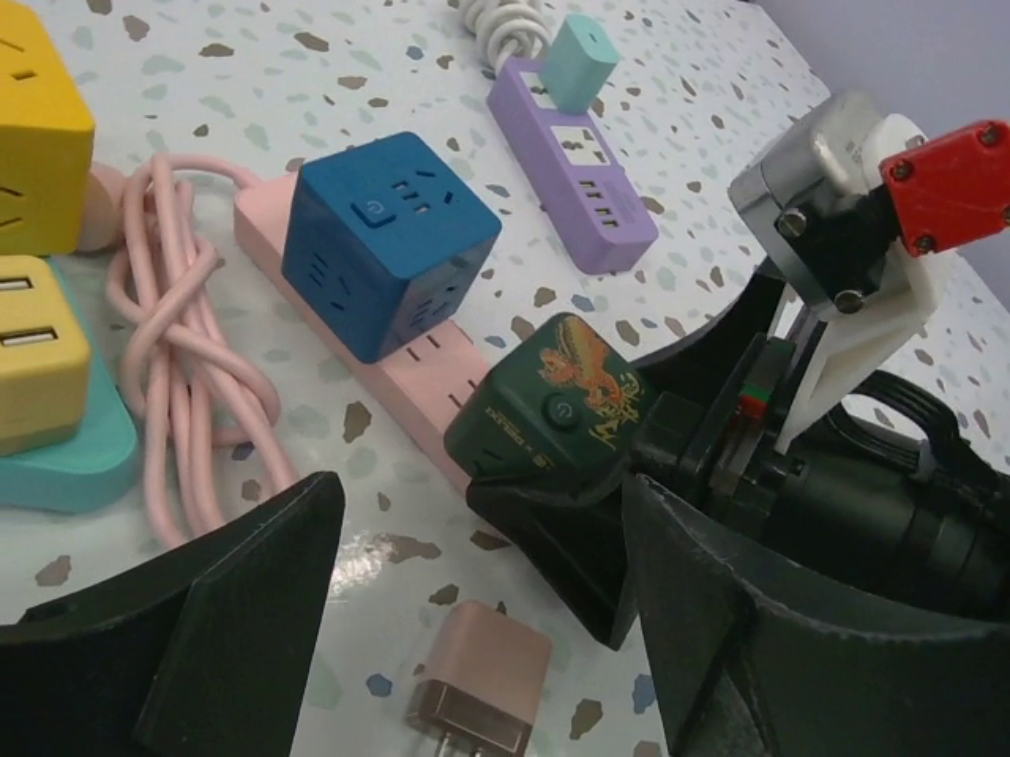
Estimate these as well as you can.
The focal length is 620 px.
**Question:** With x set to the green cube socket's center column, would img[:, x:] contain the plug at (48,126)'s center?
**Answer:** No.

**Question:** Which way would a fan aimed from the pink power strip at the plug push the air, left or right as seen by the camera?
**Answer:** Left.

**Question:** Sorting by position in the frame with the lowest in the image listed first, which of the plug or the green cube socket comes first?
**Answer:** The green cube socket.

